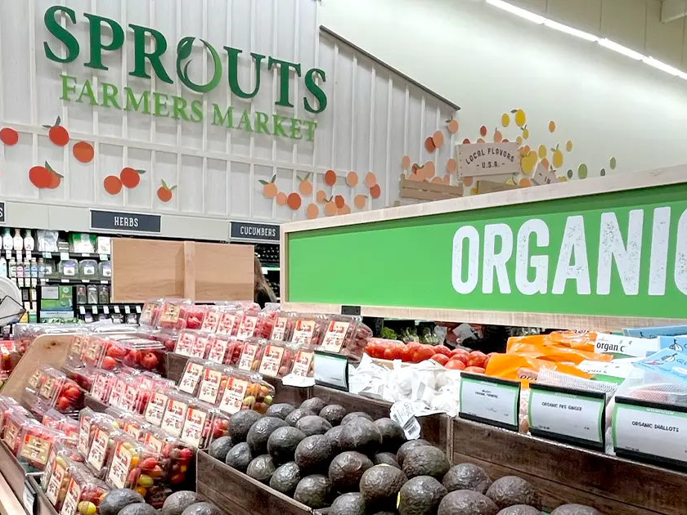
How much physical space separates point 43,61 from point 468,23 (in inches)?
264

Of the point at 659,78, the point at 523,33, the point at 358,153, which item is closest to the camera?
the point at 358,153

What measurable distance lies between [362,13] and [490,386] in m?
8.29

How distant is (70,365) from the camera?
2643mm

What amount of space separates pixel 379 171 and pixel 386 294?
7.38 m

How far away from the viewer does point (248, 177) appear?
741 cm

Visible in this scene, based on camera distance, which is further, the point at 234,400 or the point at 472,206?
the point at 234,400

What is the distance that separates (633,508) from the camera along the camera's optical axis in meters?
0.90

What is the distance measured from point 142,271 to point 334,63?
595cm

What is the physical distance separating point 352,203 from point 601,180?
24.6 ft

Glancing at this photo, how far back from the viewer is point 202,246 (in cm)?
339

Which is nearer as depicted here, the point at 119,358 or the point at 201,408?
the point at 201,408

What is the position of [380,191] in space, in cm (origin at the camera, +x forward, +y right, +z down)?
(871, 57, -105)

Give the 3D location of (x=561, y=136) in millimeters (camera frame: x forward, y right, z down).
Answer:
(10672, 4066, -2275)

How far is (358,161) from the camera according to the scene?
8471 millimetres

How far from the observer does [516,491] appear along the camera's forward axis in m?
0.95

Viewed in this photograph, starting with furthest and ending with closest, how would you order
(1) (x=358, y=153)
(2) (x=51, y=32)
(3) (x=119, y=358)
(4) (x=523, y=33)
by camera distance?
(4) (x=523, y=33), (1) (x=358, y=153), (2) (x=51, y=32), (3) (x=119, y=358)

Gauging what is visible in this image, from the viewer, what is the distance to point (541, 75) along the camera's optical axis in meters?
10.3

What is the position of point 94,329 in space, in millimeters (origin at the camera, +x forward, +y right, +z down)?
(3041, -1468, 427)

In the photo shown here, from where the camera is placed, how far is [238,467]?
130 cm

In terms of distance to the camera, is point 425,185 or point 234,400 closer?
point 234,400

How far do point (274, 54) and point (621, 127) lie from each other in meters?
7.73

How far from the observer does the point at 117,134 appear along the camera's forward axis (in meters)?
6.39
